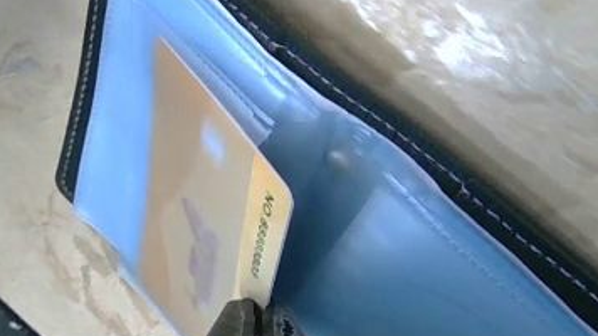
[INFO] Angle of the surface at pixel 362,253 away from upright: 87 degrees
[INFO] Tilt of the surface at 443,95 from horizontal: 0 degrees
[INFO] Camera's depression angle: 49 degrees
